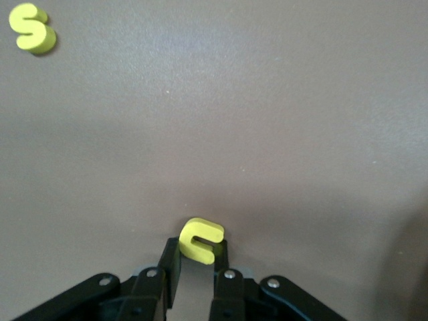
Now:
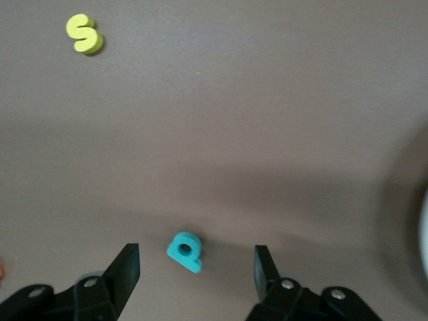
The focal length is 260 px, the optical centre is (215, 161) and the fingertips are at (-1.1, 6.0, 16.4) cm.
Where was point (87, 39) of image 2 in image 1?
[33, 34]
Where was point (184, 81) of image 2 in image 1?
[150, 100]
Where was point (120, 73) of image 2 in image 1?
[72, 82]
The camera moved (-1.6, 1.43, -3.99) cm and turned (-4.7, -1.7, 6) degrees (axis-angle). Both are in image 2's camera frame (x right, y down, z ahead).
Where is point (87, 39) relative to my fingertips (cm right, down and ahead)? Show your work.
Match in image 1: (33, 34)
Lens distortion: small
Corrected for the turn = (33, 34) rotated by (4.7, 1.7, -6) degrees = (24, 30)
Parallax in x = 24 − 87 = -63 px
Pixels from centre = 24 − 215 = -191 px
Depth = (focal length × move right − pixels from centre × move ahead) ÷ parallax = (260 × (-1.6) − (-191) × (-3.99)) ÷ (-63) = (-416 − 762.09) ÷ (-63) = -1178.09 ÷ (-63) = 18.7 cm
Right of the camera ≈ -9.4 cm
Down from the camera ≈ -8.9 cm
From the fingertips = (right, down, depth) − fingertips = (-9.4, -8.9, 18.7) − (-1.1, 6.0, 16.4) = (-8.3, -14.9, 2.3) cm
Would the fingertips close on that exact spot? no
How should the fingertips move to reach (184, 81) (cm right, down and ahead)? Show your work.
Match in image 1: (150, 100)
Lens distortion: small
Corrected for the turn = (150, 100) rotated by (4.7, 1.7, -6) degrees = (150, 84)
Parallax in x = 150 − 184 = -34 px
Pixels from centre = 150 − 215 = -65 px
Depth = (focal length × move right − pixels from centre × move ahead) ÷ parallax = (260 × (-1.6) − (-65) × (-3.99)) ÷ (-34) = (-416 − 259.35) ÷ (-34) = -675.35 ÷ (-34) = 19.9 cm
Right of the camera = (x − centre x) × depth ÷ focal length = (184 − 215) × 19.9 ÷ 260 = -2.4 cm
Down from the camera = (y − centre y) × depth ÷ focal length = (81 − 161) × 19.9 ÷ 260 = -6.1 cm
From the fingertips = (right, down, depth) − fingertips = (-2.4, -6.1, 19.9) − (-1.1, 6.0, 16.4) = (-1.3, -12.1, 3.5) cm
Would the fingertips close on that exact spot? no
